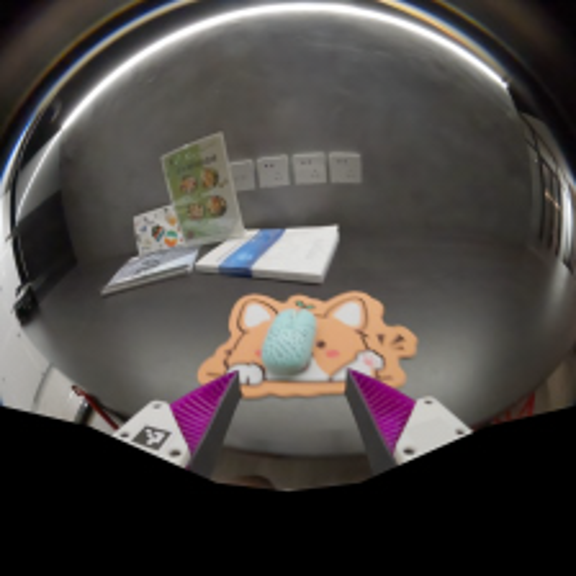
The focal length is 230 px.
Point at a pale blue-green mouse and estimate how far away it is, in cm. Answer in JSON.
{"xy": [291, 338], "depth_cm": 25.3}
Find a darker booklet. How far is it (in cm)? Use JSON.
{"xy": [150, 268], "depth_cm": 54.4}
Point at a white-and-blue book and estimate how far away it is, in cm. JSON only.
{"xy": [273, 253], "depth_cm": 49.0}
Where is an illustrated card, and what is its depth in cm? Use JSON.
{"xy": [199, 186], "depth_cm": 55.2}
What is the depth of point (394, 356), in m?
0.249
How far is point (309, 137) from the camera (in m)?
0.523
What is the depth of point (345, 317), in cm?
32.3
